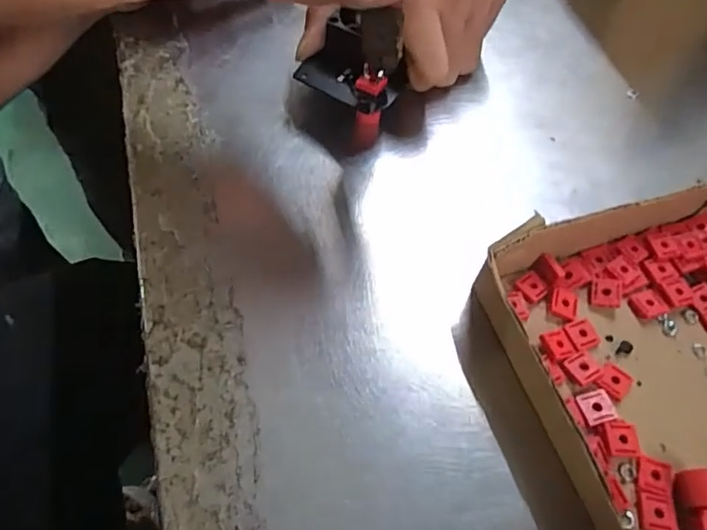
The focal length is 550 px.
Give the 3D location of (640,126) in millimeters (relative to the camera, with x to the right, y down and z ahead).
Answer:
(176, -85, 331)

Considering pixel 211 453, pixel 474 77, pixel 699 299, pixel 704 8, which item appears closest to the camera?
pixel 211 453

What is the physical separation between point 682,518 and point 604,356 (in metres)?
0.069

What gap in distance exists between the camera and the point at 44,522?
0.427m

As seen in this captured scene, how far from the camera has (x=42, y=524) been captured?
42.5 centimetres

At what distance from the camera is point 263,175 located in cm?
29.4

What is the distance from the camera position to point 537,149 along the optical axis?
1.051 feet

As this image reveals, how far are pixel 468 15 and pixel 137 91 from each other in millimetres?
194

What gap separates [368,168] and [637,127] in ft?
0.559

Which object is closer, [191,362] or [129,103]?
[191,362]

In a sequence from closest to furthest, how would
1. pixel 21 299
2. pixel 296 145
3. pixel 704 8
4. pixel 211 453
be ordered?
pixel 211 453 → pixel 296 145 → pixel 704 8 → pixel 21 299

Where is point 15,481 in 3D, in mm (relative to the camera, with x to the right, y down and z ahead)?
(-265, 170, 439)

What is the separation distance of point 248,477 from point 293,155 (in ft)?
0.545

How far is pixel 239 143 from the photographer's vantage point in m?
0.302

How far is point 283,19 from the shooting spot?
0.359m

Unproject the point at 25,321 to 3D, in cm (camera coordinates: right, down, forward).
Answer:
(-29.2, 5.0, 49.7)

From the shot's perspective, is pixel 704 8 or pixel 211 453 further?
pixel 704 8

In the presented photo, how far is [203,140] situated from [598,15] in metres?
0.332

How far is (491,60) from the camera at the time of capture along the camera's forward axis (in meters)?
0.354

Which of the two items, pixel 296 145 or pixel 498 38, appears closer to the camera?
pixel 296 145

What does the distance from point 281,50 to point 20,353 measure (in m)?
0.355

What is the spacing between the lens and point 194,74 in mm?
329

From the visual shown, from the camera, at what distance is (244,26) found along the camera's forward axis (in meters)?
0.355
